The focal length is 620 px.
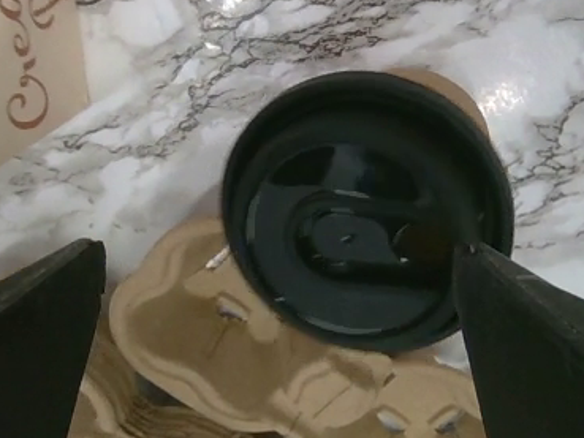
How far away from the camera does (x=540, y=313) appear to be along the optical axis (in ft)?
0.317

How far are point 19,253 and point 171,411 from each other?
0.386ft

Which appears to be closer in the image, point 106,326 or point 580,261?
point 580,261

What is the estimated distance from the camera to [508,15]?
241mm

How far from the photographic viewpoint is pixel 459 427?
1.108 feet

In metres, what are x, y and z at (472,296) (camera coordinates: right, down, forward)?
(0.039, 0.017, 0.135)

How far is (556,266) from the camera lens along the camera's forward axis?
11.45 inches

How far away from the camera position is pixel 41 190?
0.314m

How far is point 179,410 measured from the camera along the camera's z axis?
12.25 inches

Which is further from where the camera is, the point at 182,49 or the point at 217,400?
the point at 217,400

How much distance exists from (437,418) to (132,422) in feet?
0.524

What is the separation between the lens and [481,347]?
0.128 metres

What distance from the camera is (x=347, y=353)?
11.28 inches

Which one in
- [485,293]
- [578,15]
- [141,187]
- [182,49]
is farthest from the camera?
[141,187]

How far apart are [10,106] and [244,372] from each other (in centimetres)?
16.8

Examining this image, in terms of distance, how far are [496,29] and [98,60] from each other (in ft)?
0.569

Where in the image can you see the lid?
(363, 211)

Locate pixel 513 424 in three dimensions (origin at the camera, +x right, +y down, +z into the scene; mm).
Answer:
(39, 36, 111)
